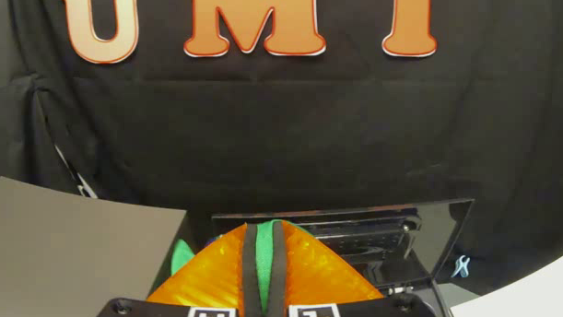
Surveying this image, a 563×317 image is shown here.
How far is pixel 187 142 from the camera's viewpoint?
0.901 meters

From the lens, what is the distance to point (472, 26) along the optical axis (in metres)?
0.678

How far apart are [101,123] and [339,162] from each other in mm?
812

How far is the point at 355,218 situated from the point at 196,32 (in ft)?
2.147

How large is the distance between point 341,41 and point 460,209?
56.6 cm

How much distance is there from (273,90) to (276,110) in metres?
0.066

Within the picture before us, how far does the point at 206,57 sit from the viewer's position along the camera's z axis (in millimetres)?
748

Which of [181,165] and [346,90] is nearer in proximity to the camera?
[346,90]

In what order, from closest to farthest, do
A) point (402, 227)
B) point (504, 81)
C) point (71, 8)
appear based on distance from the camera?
point (402, 227) → point (71, 8) → point (504, 81)

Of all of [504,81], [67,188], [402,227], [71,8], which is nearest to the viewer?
[402,227]

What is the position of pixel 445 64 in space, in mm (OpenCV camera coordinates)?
(497, -290, 746)

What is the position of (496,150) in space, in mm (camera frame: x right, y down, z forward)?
(790, 20, 886)

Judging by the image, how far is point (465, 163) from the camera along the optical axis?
914 mm

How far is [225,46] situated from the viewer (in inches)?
28.70

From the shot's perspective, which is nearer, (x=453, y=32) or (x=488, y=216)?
(x=453, y=32)

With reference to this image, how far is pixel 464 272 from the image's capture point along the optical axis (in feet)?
3.605

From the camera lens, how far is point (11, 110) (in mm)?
670

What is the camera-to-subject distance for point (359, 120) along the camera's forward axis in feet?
2.763

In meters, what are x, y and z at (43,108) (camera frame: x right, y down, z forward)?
(-0.850, -0.151, 0.798)

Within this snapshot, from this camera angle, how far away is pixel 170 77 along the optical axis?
78.2cm

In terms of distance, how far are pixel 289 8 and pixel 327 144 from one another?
458 mm

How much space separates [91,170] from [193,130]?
1.877 ft
